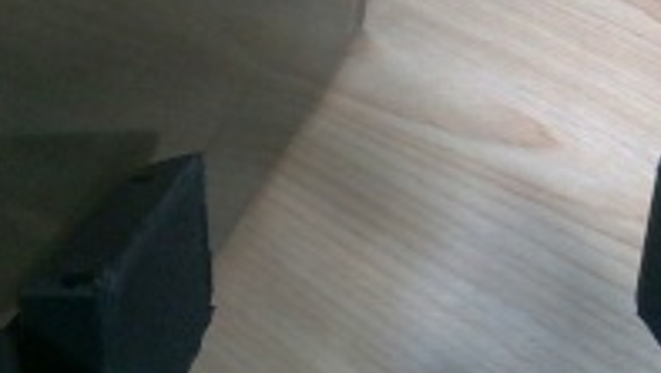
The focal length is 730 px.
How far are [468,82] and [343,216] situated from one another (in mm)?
47

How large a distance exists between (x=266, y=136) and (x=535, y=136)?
2.40 inches

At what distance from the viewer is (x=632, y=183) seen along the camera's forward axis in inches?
6.14

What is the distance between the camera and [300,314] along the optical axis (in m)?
0.14

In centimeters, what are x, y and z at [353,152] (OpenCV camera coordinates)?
(0.5, -0.8, 16.3)

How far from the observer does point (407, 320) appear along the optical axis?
0.14m

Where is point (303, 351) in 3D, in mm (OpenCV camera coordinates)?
(-5, 31, 139)

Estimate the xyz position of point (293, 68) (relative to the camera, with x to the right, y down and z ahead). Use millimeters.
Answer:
(-9, -28, 174)

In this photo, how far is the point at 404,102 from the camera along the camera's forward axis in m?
0.17

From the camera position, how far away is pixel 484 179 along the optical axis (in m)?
0.16

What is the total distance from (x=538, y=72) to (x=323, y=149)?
0.183 feet

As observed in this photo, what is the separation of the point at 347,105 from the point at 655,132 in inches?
2.79

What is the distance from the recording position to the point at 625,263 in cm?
14.6

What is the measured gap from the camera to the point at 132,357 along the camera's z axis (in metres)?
0.07

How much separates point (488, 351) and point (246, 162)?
6.6 centimetres

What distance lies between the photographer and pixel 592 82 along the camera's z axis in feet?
0.56

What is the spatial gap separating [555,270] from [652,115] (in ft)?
0.16

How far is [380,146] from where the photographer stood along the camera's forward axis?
0.16 meters
